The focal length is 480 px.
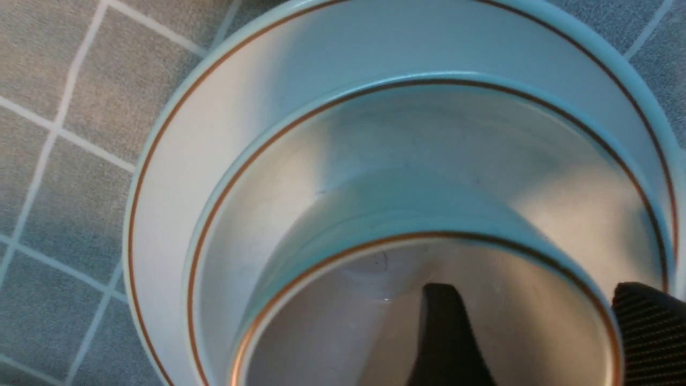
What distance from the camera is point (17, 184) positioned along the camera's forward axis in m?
0.163

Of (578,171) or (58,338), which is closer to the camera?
(578,171)

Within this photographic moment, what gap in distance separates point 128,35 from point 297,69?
0.057 meters

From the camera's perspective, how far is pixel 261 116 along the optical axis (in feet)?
0.453

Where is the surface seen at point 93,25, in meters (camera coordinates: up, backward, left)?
(0.053, -0.149, 0.077)

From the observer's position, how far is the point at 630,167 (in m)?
0.141

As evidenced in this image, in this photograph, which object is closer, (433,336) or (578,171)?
(433,336)

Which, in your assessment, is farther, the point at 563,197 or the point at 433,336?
the point at 563,197

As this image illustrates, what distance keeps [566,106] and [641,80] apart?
2.1 cm

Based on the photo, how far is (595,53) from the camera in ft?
0.432

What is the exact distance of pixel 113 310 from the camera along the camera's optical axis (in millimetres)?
174

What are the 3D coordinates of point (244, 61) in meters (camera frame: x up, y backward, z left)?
(0.037, -0.132, 0.027)

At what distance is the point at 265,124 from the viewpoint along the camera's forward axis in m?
0.139

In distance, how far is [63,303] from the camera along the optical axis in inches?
6.84

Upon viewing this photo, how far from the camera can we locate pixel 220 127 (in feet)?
0.455

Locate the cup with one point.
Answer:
(332, 321)

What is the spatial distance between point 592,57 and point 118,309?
0.172 metres
